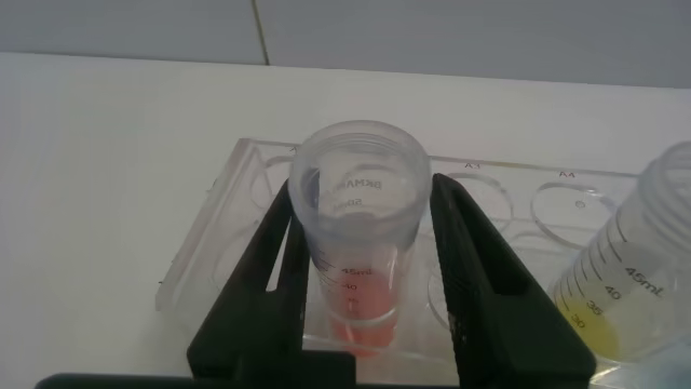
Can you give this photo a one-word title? Tubes
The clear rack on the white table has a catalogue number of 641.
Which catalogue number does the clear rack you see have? Catalogue number 641
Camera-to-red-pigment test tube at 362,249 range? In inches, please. 3.9 inches
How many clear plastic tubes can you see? I can see two clear plastic tubes.
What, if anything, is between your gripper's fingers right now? A clear plastic tube with red contents is between my gripper's fingers.
